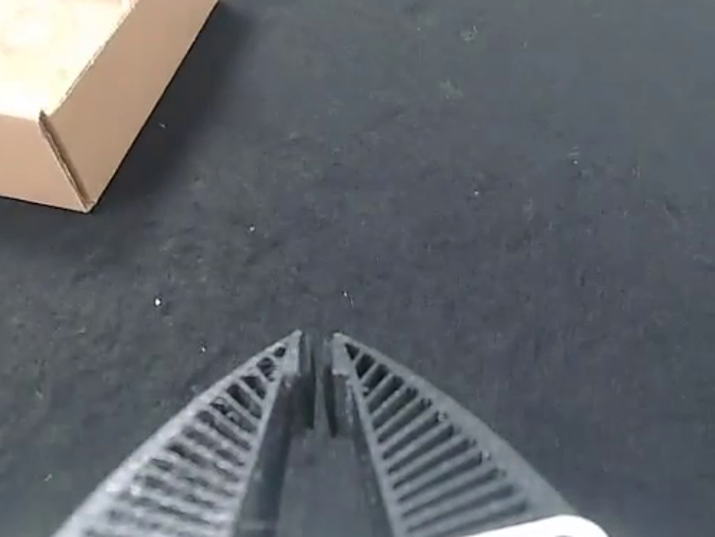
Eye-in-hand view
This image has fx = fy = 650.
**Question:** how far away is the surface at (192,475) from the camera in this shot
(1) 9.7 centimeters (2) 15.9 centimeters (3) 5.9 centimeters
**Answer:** (1)

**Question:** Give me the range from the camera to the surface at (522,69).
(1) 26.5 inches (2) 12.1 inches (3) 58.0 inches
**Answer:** (2)

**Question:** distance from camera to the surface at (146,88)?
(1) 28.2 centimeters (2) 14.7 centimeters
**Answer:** (1)

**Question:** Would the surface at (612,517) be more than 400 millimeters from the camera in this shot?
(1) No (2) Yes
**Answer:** (1)

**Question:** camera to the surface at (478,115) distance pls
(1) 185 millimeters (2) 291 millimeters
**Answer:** (2)

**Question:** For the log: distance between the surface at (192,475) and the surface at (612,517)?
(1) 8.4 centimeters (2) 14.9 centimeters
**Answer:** (2)

